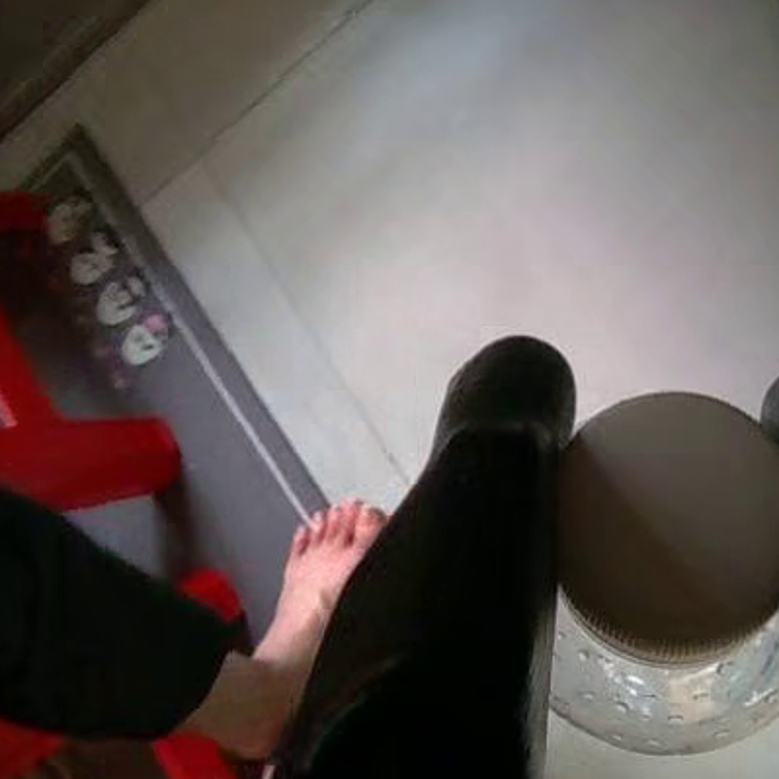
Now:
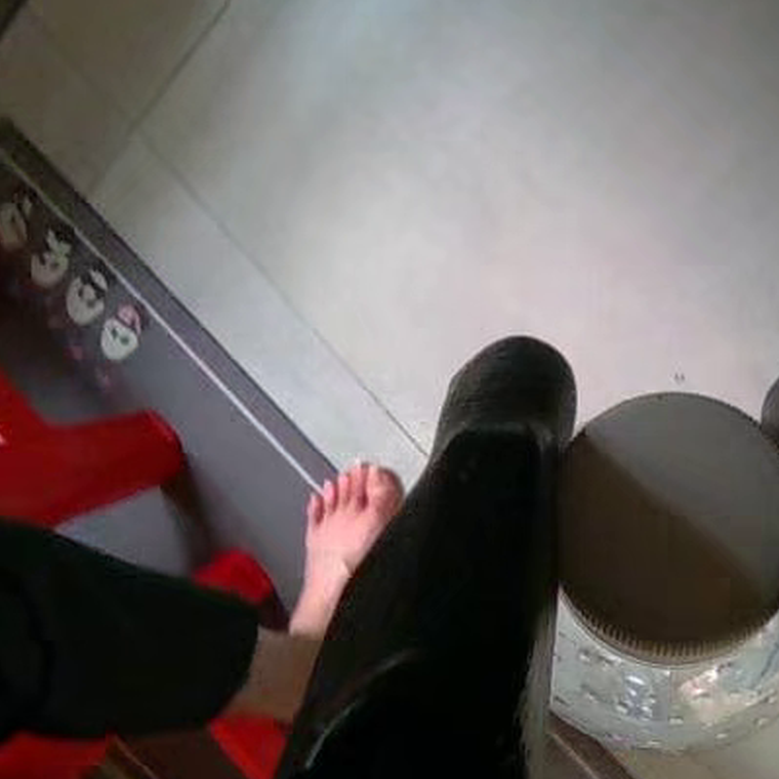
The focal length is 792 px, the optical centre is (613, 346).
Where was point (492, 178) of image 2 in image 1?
[528, 249]
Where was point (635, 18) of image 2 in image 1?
[683, 125]
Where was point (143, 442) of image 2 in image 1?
[146, 447]
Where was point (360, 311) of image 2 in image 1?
[380, 353]
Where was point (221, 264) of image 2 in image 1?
[255, 289]
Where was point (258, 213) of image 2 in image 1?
[300, 247]
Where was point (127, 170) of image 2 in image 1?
[184, 189]
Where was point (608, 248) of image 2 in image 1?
[626, 330]
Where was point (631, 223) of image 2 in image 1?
[652, 310]
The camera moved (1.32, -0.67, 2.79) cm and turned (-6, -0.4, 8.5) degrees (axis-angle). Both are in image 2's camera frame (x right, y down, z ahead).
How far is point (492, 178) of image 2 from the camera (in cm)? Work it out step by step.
Same point in image 1: (528, 249)
Lens distortion: small
Corrected for the turn = (528, 249) rotated by (6, 0.4, -8.5) degrees = (512, 177)
Shift in x = 512 - 492 = 20 px
Pixels from centre = 512 - 613 = -101 px
Depth = (focal length * move right - pixels from centre * move ahead) / shift = (792 * 1.32 - (-101) * 2.79) / 20 = (1045.44 - (-281.79)) / 20 = 1327.23 / 20 = 66.4 cm
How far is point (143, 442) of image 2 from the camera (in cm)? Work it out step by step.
Same point in image 1: (146, 447)
Lens distortion: small
Corrected for the turn = (146, 447) rotated by (6, 0.4, -8.5) degrees = (173, 430)
Shift in x = 173 - 143 = 30 px
Pixels from centre = 173 - 613 = -440 px
Depth = (focal length * move right - pixels from centre * move ahead) / shift = (792 * 1.32 - (-440) * 2.79) / 30 = (1045.44 - (-1227.6)) / 30 = 2273.04 / 30 = 75.8 cm
